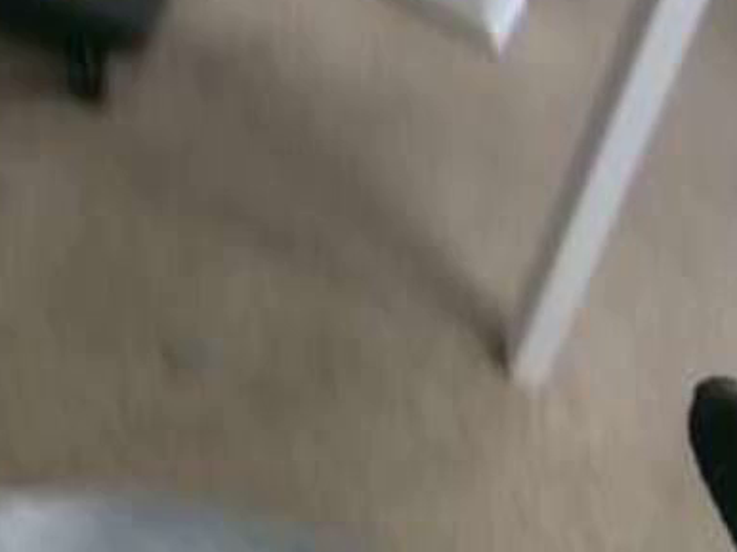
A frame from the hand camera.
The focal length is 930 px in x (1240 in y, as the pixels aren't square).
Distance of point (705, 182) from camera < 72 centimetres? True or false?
False
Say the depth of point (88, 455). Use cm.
60.1 centimetres, roughly.
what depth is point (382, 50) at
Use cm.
Looks like 117.5 centimetres.
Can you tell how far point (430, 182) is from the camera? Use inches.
Its depth is about 39.1 inches.
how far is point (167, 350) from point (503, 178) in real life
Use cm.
I get 47.8 centimetres.
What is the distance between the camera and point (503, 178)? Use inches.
Close to 41.4 inches.
